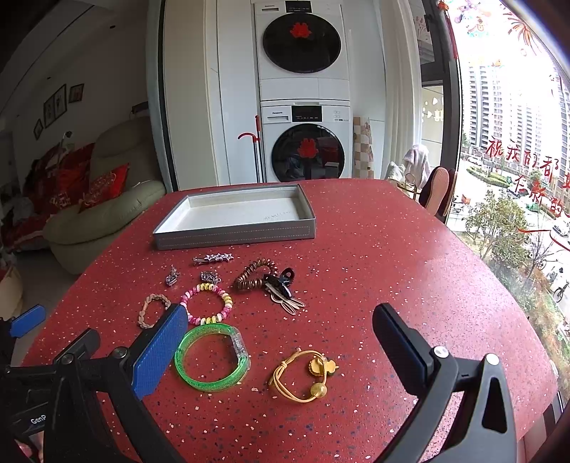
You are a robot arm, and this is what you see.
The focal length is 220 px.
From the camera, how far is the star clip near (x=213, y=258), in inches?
12.7 in.
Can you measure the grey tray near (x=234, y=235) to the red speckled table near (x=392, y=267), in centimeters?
25.3 cm.
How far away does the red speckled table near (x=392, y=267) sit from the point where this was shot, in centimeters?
28.8 cm.
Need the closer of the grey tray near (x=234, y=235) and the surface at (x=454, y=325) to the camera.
The surface at (x=454, y=325).
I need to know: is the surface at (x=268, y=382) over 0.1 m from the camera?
Yep.
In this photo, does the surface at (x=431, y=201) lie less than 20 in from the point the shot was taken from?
Nope.
